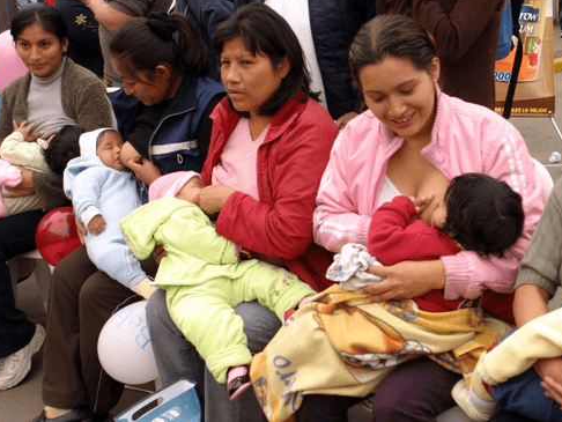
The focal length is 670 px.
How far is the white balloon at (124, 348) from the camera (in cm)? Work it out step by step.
Edges: (134, 302), (134, 385)
Actual size ~ 31.7 cm
Apparent size = 385 - 302 = 83 px
Depth = focal length * actual size / apparent size = 670 * 31.7 / 83 = 255.9 cm
